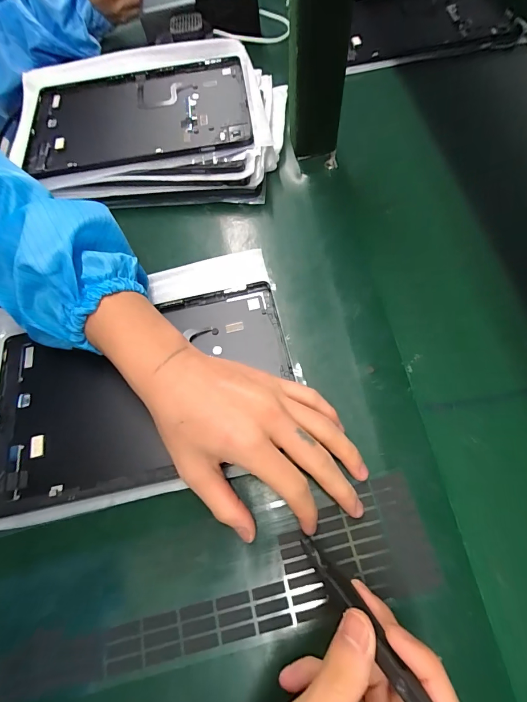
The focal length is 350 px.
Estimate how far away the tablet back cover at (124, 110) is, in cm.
39.9
